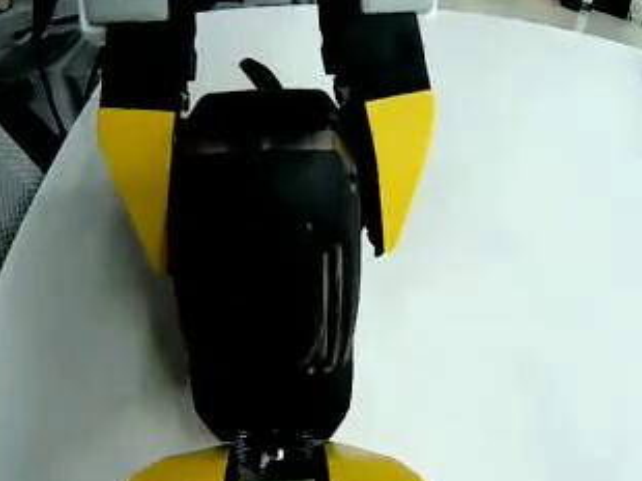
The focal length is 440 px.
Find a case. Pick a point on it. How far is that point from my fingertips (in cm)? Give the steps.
Where the fingertips would meet: at (276, 442), depth ≈ 12.5 cm
Case: at (268, 253), depth ≈ 9.1 cm
Ahead = object depth − fingertip depth = 9.1 − 12.5 = -3.4 cm
Right of the fingertips ≈ -0.3 cm
Down from the fingertips ≈ -5.9 cm
Distance = √(ahead² + right² + down²) = √((-3.4)² + (-0.3)² + (-5.9)²) = 6.8 cm
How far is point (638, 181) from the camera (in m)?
0.208
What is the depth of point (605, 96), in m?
0.289
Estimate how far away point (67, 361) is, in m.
0.151
